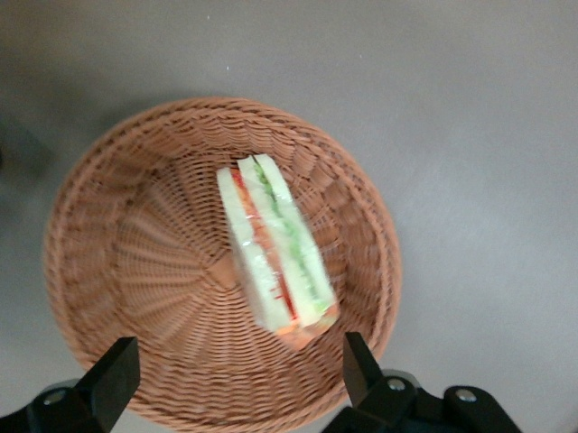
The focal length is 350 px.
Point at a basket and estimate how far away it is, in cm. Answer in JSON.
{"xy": [117, 271], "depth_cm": 32.9}
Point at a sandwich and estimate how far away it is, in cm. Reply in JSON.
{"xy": [275, 248], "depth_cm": 23.0}
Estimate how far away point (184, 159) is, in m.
0.306
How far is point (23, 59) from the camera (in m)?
0.311
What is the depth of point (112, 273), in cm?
32.9
